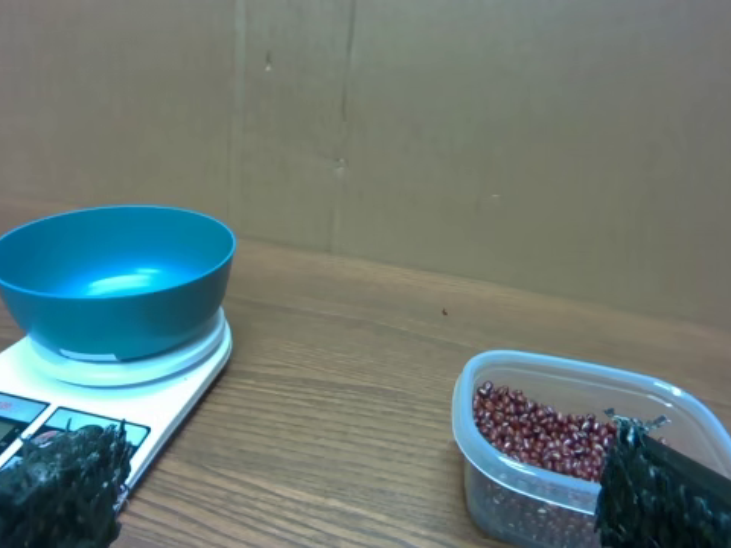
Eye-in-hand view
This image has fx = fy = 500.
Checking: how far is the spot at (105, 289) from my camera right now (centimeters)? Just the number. 42.0
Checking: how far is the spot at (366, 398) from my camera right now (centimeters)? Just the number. 39.4
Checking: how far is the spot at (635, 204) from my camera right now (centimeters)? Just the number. 54.4
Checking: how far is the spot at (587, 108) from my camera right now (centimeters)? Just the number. 52.2
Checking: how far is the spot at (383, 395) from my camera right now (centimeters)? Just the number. 40.0
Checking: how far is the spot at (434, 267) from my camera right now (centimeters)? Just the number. 62.8
